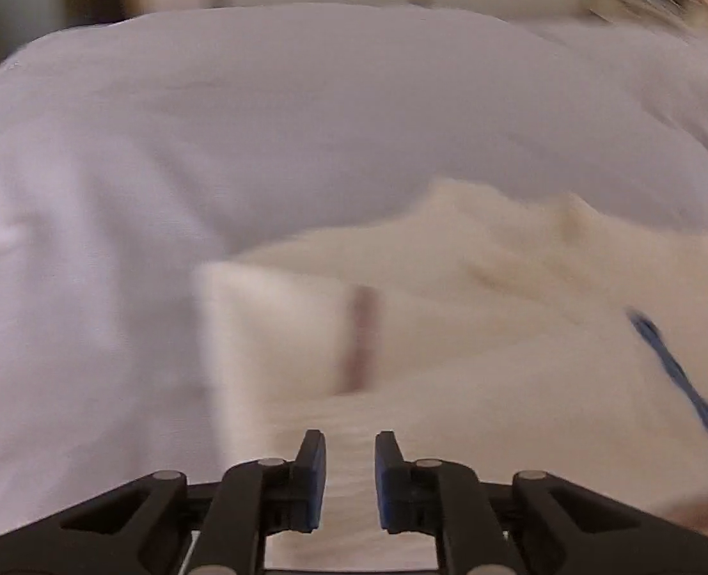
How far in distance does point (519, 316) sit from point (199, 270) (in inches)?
8.04

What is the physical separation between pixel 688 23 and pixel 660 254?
1490mm

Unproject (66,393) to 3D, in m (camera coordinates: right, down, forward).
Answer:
(-0.160, 0.055, 0.225)

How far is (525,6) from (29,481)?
6.990ft

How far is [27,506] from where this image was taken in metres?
0.180

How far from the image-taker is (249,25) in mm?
735

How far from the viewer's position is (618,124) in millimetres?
527

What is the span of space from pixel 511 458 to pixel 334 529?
0.315 ft

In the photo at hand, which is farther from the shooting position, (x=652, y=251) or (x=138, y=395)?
(x=652, y=251)

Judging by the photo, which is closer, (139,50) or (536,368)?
(536,368)

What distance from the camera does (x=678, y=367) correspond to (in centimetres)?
26.2

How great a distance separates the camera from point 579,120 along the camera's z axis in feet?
1.692

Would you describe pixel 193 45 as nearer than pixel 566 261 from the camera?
No

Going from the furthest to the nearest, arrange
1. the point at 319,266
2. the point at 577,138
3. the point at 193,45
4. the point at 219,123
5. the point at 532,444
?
the point at 193,45, the point at 577,138, the point at 219,123, the point at 319,266, the point at 532,444

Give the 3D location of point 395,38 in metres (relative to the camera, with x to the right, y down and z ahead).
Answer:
(0.063, -0.392, 0.677)

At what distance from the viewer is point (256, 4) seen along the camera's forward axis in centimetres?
162.3

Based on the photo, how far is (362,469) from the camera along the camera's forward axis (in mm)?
213

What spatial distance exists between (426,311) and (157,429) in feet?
0.546

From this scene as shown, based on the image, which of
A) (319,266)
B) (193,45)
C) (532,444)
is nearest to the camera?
(532,444)

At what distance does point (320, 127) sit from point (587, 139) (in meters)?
0.299

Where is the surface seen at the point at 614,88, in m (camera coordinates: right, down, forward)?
(0.410, -0.327, 0.634)

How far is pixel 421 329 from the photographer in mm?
273

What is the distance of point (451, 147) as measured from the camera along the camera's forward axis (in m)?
0.430
